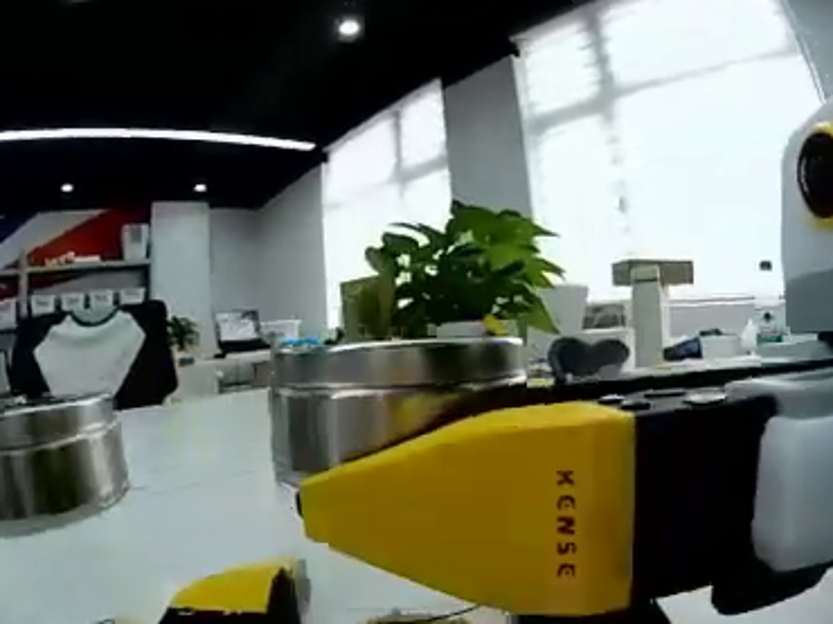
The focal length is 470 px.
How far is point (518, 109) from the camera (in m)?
2.53
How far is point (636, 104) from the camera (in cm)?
202.0
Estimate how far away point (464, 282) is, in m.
0.86
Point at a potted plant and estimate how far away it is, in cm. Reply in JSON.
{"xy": [469, 278], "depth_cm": 86.0}
